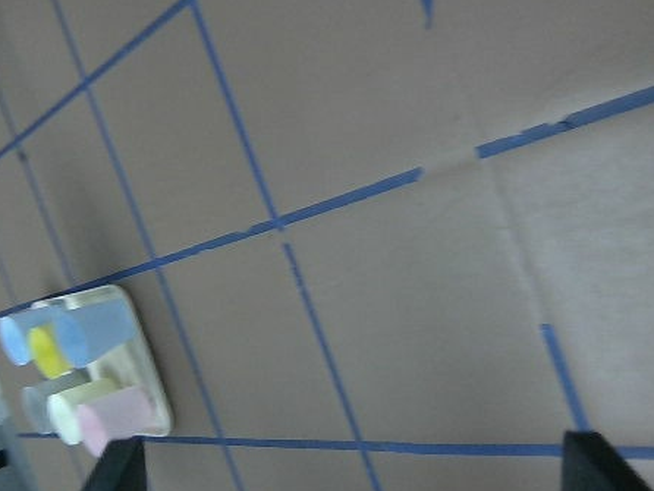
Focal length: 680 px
Seen from the camera, point <6, 106> lies at a depth of 98.2 cm.
The estimated depth of point <238, 393> from the camera is 81.4 cm.
From the viewpoint of this photo, point <383, 277> is 61.0 cm away.
The estimated depth of point <153, 195> from the camera is 80.5 cm.
From the lens, point <343, 3> is about 54.7 cm away.
Point <550, 424> sits 54.6 cm from the camera.
Point <481, 10> lies at roughly 47.6 cm from the camera.
The distance of point <550, 424> from point <481, 10> is about 31.8 cm.
